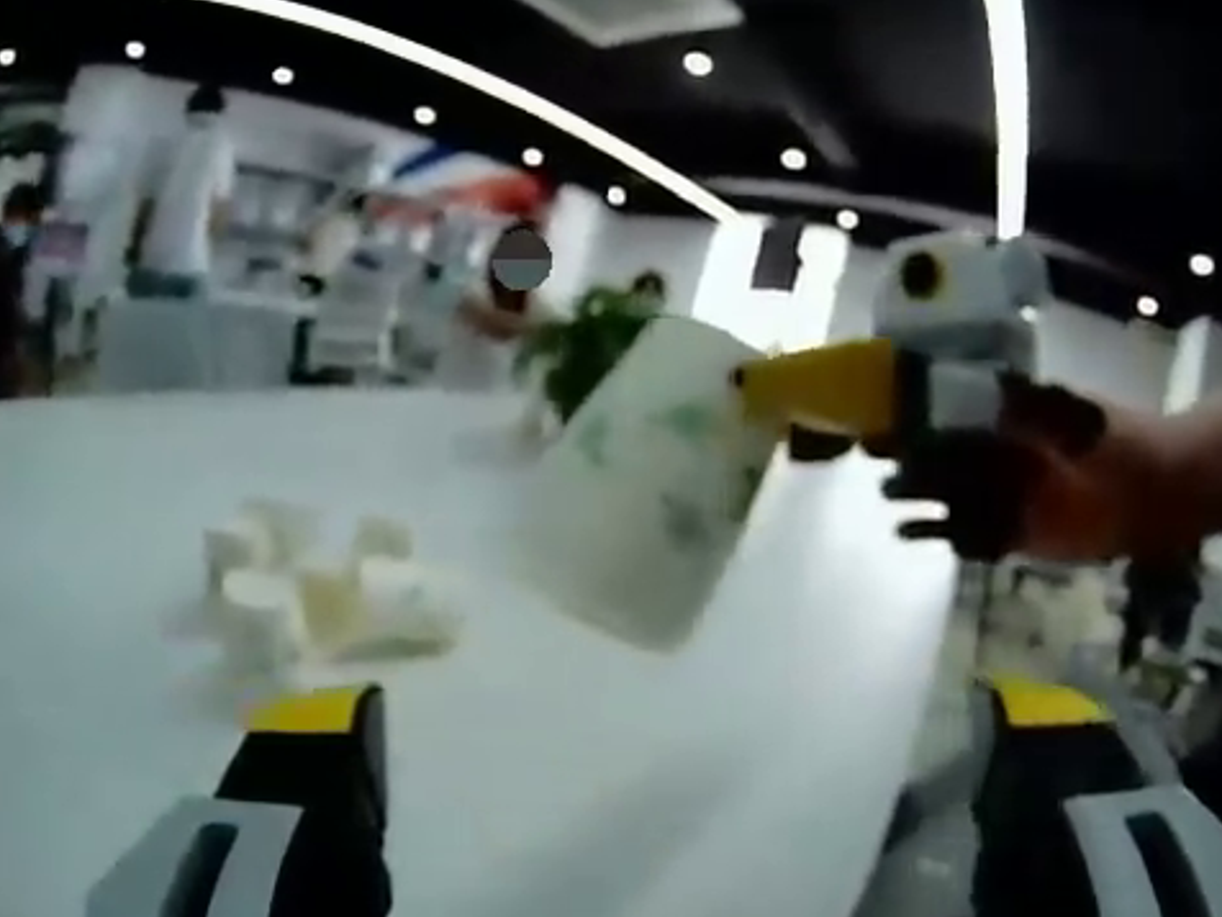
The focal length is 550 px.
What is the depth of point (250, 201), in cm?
321.2
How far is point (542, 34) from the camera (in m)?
2.89
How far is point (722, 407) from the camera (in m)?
0.14
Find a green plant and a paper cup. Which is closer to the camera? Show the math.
Green plant: at (576, 350), depth ≈ 82.3 cm
Paper cup: at (645, 486), depth ≈ 14.0 cm
Depths: 14.0 < 82.3
Answer: paper cup
